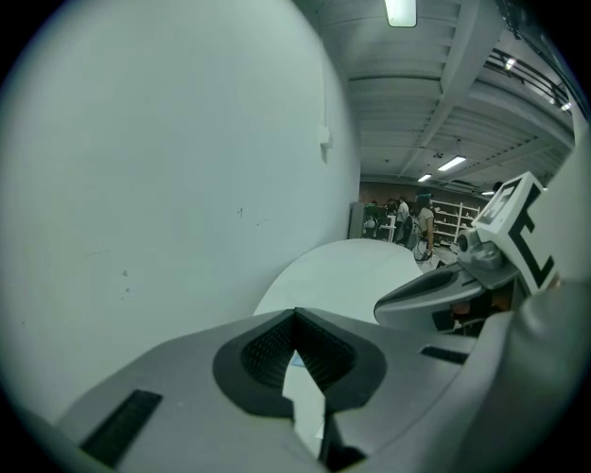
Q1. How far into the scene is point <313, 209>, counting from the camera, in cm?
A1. In camera coordinates, point <313, 209> has a depth of 68.1 centimeters.

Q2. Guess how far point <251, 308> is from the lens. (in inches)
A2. The range from the camera to point <251, 308> is 15.1 inches.

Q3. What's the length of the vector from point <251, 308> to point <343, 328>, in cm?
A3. A straight line from point <251, 308> to point <343, 328> would be 39.0 centimeters long.

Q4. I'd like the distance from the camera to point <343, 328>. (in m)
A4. Point <343, 328> appears at a camera distance of 0.066 meters.

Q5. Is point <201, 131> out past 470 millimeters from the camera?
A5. nope

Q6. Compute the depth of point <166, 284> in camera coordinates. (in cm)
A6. Point <166, 284> has a depth from the camera of 18.7 centimeters.

